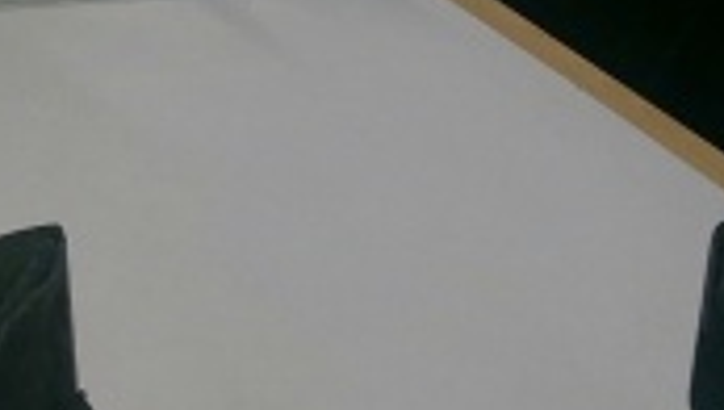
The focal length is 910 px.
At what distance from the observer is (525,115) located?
1.375 ft

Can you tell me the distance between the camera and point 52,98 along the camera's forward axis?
29.2 cm

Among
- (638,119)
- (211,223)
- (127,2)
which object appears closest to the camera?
(211,223)

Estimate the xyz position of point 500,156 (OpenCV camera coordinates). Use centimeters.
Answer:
(5.6, -2.0, 37.8)

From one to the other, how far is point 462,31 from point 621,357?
0.734 feet

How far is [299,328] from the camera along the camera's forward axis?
0.251 m

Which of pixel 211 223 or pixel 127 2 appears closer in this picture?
pixel 211 223

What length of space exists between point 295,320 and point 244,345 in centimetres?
2.0

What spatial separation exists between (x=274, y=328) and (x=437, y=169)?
12.5 centimetres

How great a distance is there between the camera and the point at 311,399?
9.12 inches

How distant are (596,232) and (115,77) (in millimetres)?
191

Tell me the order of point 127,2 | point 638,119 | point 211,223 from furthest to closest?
point 638,119
point 127,2
point 211,223

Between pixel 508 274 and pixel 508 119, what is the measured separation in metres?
0.115

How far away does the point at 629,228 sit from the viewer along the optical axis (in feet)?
1.214

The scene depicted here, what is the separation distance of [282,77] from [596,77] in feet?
0.853

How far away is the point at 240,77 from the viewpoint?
35.0cm

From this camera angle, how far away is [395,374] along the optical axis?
252mm

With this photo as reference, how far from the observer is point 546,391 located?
0.887ft

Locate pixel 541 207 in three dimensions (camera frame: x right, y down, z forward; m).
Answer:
(0.069, 0.001, 0.357)

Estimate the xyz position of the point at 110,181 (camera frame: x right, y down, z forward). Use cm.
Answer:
(-7.6, -0.7, 27.0)

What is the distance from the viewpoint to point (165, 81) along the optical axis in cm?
32.6

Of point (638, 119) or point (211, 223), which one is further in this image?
point (638, 119)
